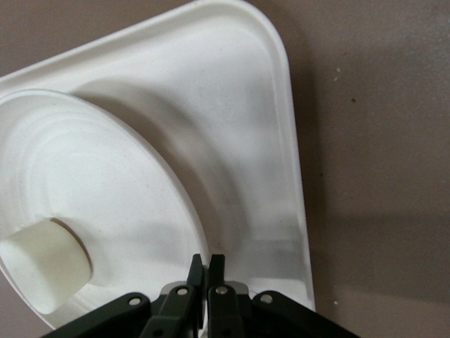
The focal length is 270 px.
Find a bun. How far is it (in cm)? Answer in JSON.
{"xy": [42, 262], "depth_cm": 18.8}
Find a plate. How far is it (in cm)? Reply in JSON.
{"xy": [91, 191], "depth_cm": 19.2}
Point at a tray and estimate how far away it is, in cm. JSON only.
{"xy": [239, 126], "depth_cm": 13.9}
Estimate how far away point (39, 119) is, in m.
0.17
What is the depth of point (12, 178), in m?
0.21
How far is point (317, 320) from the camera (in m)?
0.10
